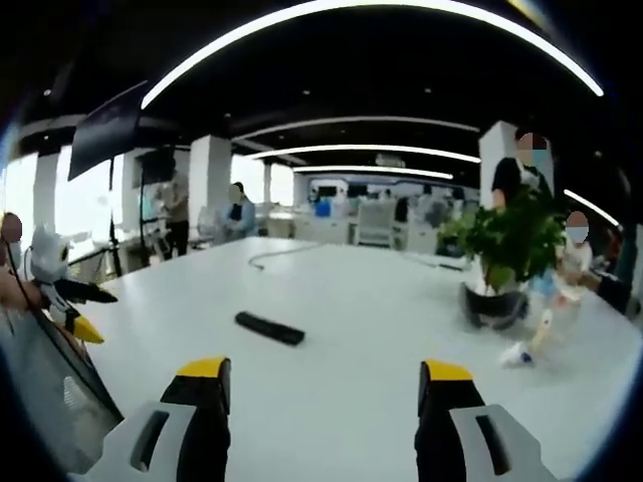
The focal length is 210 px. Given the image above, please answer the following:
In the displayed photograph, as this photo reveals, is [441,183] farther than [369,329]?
Yes

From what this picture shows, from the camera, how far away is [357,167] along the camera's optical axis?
528.8cm

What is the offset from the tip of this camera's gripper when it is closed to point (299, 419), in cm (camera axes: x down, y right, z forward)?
(13.1, -3.9, 6.8)

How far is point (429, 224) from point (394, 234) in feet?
2.62

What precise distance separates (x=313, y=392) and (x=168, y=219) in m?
2.65

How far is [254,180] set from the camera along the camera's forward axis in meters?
5.14

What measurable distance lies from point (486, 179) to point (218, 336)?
3.66 m

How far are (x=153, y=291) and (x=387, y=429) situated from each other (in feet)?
2.13

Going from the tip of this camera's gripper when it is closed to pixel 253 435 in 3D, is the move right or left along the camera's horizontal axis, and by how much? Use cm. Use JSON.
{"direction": "left", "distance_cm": 8.8}

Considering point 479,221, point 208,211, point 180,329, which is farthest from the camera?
point 208,211

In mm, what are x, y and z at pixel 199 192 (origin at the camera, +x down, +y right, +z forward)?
(-1282, -2387, 3449)

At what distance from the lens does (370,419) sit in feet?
0.64

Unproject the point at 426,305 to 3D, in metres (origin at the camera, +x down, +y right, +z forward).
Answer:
(0.119, 0.259, 0.485)

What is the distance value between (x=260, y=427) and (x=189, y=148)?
16.213ft

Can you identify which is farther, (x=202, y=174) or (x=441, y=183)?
(x=441, y=183)

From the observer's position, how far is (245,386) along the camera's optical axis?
0.780 ft

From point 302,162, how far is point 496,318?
19.505ft

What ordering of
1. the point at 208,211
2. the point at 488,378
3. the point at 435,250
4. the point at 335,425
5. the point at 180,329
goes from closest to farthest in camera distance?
the point at 335,425
the point at 488,378
the point at 180,329
the point at 435,250
the point at 208,211

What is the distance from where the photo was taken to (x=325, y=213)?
3507 mm

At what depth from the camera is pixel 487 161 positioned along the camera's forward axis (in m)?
2.29

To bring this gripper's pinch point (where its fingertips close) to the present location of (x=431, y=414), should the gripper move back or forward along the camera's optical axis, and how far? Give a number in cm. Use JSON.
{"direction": "back", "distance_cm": 7.0}

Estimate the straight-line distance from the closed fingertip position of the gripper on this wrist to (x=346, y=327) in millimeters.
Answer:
283

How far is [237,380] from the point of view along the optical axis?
9.67 inches

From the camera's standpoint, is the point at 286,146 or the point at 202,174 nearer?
the point at 202,174

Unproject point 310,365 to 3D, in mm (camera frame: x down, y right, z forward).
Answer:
(160, -19, 294)

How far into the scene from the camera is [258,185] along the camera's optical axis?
17.358 feet

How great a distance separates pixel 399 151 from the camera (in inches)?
197.26
